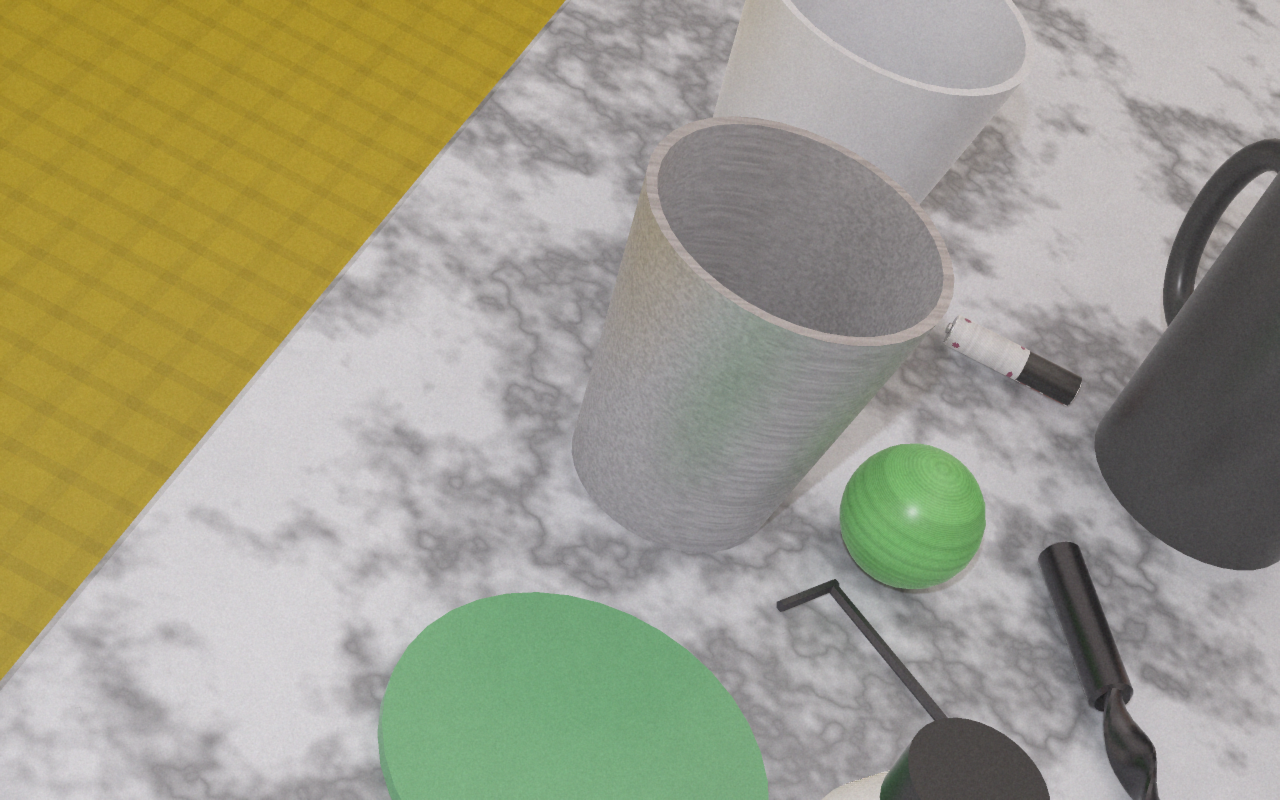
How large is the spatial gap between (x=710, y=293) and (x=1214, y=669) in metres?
0.212

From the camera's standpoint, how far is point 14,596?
1523 mm

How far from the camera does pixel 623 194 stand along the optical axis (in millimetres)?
682

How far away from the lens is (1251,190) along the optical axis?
0.824m

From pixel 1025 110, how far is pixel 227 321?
109.6 centimetres

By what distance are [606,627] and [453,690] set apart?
1.93 inches

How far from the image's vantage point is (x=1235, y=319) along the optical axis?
0.617 metres

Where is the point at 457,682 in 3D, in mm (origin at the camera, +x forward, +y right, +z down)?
(517, -44, 68)

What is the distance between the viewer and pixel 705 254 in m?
0.588

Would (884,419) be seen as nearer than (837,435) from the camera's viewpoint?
No

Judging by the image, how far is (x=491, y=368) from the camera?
1.983 feet

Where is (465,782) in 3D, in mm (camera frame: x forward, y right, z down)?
(498, -40, 88)

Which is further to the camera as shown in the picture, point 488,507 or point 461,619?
point 488,507

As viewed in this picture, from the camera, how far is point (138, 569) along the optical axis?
51.2 centimetres

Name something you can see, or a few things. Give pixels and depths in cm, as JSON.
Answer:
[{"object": "cup", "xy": [730, 371], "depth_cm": 52.5}, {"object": "hex key", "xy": [870, 636], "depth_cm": 58.0}]

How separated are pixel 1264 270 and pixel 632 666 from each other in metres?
0.215

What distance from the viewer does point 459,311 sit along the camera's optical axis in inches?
24.27

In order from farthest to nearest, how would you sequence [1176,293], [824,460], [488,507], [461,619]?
[1176,293] → [824,460] → [488,507] → [461,619]
